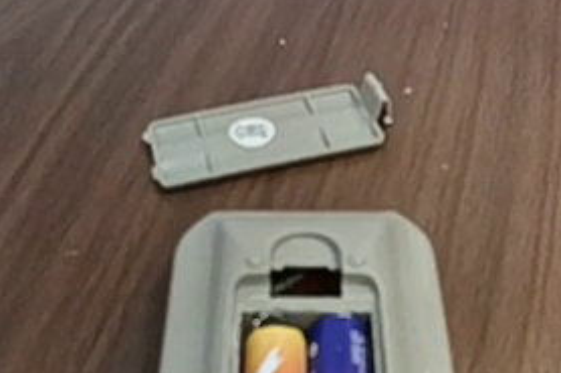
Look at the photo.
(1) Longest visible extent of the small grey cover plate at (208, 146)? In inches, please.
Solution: It's 2.3 in long.
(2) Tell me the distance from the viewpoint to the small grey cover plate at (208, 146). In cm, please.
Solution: The depth is 16.3 cm.
